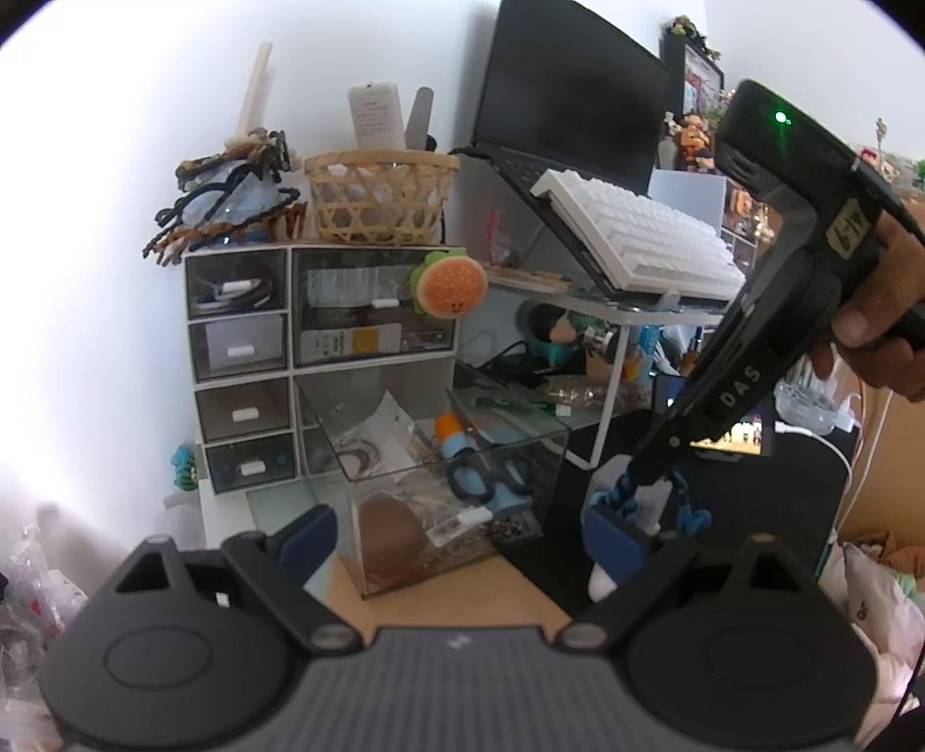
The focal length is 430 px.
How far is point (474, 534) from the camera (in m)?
0.258
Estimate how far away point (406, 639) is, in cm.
5.8
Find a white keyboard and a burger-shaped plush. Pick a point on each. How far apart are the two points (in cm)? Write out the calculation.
White keyboard: pixel (647, 246), depth ≈ 32.8 cm
Burger-shaped plush: pixel (451, 283), depth ≈ 31.5 cm
Offset in the image plane ≈ 17.6 cm
Depth offset = 32.8 - 31.5 = 1.3 cm
Total distance = sqrt(offset in the image plane^2 + depth offset^2) = sqrt(17.6^2 + 1.3^2) = 17.6 cm
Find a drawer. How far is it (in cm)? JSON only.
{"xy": [245, 408], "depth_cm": 28.8}
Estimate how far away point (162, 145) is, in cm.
27.5
